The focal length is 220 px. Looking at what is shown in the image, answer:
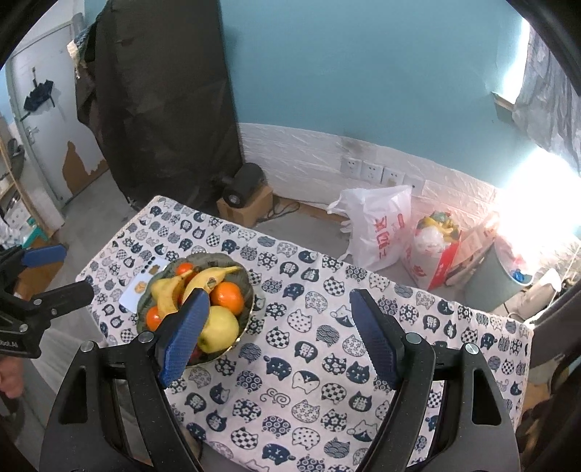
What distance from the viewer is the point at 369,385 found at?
282mm

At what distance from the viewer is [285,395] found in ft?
0.911

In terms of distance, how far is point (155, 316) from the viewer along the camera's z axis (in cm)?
33.4

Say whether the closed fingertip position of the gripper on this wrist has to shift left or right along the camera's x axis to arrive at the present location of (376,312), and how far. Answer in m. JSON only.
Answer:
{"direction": "right", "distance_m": 0.041}

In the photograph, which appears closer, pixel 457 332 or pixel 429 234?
pixel 457 332

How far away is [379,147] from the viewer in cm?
70.8

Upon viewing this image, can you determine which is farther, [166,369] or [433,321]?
[433,321]

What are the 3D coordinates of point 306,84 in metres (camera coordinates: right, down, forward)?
(0.094, -0.548, 0.682)

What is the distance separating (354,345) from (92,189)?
8.424 ft

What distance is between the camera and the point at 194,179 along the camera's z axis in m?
0.873

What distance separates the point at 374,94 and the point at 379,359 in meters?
0.775

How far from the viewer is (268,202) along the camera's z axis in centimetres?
110.7

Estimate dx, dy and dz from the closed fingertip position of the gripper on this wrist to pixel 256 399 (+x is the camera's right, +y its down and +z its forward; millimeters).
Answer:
(-37, 210, 139)

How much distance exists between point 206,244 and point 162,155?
43.0cm

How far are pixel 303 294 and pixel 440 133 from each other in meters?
0.672

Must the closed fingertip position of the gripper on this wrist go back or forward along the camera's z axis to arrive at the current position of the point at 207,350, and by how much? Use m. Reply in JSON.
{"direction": "forward", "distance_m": 0.149}

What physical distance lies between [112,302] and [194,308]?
497 mm

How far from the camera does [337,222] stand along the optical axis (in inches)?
40.43

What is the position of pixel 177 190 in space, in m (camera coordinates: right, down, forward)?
(-0.414, -0.178, 0.821)

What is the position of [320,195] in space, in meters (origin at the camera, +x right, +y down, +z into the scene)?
(0.179, -0.181, 1.004)

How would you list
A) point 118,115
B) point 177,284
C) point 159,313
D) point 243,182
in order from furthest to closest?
point 243,182
point 118,115
point 177,284
point 159,313

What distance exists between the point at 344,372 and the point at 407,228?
24.80 inches

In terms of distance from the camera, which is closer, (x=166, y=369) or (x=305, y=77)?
(x=166, y=369)

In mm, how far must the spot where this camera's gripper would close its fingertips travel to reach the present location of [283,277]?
304

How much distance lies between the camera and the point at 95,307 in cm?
38.5

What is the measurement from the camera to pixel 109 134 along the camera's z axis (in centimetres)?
59.2

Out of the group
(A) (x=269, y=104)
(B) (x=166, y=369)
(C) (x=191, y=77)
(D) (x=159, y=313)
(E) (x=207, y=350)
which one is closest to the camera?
(B) (x=166, y=369)
